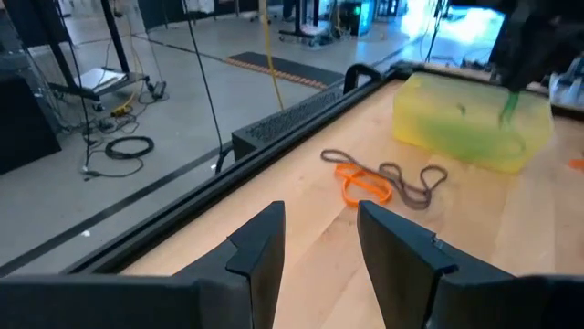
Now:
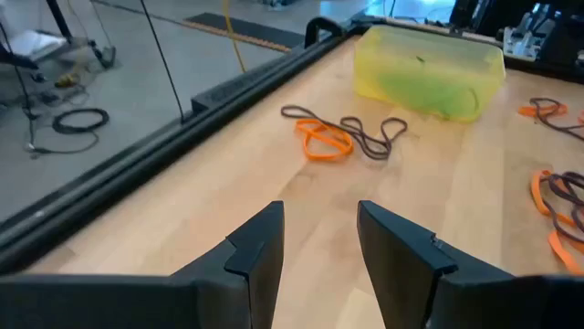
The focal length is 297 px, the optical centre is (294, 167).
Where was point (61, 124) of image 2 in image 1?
[113, 150]
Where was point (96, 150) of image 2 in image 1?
[140, 175]
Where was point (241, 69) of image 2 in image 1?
[279, 105]
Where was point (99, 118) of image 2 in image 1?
[146, 146]
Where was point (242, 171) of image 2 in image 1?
hidden
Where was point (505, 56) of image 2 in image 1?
[553, 106]
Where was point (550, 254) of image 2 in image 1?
out of view
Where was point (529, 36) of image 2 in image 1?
[579, 83]
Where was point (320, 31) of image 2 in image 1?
[359, 76]
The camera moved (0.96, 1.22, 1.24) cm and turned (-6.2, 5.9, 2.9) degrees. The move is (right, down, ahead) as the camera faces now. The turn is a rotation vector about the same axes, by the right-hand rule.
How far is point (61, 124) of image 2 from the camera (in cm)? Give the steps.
Match in image 1: (113, 150)
Lens distortion: small
Without the rotation = (113, 150) rotated by (6.2, -5.9, -2.9) degrees = (64, 126)
Shift in x = 64 − 61 = 3 px, too small to triangulate
Depth by eye ≈ 177.4 cm
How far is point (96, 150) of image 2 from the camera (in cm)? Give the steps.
Match in image 1: (140, 175)
Lens distortion: small
Without the rotation = (140, 175) rotated by (6.2, -5.9, -2.9) degrees = (98, 151)
Shift in x = 98 − 96 = 2 px, too small to triangulate
Depth by eye ≈ 162.1 cm
